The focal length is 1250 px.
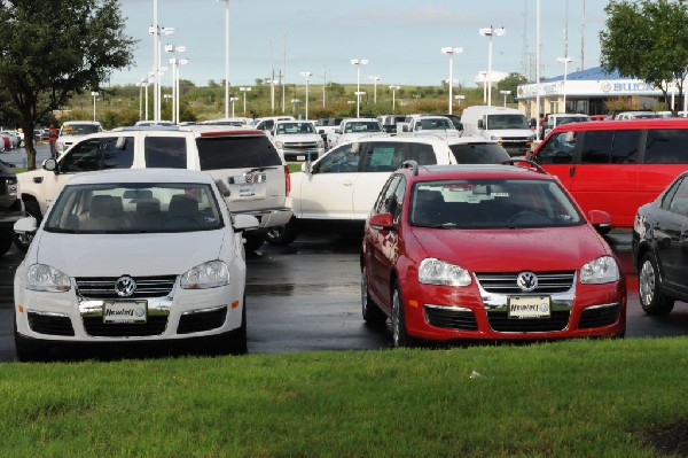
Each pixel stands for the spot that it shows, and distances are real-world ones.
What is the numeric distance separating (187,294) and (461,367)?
240cm

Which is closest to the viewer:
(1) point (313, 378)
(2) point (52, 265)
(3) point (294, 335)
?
(1) point (313, 378)

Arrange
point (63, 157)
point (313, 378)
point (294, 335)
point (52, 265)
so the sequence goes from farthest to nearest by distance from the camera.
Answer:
point (63, 157), point (294, 335), point (52, 265), point (313, 378)

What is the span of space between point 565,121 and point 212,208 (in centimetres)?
5208

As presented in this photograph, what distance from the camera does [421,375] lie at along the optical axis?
821 centimetres

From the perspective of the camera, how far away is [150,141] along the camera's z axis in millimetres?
18250

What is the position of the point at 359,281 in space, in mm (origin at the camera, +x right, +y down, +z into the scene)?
(201, 683, 16141)

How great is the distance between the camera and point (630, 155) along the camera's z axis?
19.8 m

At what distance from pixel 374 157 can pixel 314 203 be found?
4.20 feet

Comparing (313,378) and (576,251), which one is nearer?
(313,378)

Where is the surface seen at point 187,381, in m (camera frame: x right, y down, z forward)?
(-1.02, 1.00, 8.14)

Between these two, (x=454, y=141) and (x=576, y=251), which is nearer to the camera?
(x=576, y=251)

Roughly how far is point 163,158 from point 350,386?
1077 cm

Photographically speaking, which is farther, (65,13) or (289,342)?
(65,13)

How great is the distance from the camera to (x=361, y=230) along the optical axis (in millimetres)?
20062

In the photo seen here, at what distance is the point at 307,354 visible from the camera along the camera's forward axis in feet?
31.8

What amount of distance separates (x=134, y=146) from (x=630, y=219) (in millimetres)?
7800

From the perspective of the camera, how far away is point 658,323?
12555 millimetres

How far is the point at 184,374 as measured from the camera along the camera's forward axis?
27.7 feet

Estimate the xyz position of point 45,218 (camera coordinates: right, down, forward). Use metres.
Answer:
(-2.63, -0.09, 10.98)

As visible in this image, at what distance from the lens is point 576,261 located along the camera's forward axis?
9.87m

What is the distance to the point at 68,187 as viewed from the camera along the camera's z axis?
453 inches

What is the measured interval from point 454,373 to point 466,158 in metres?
11.6
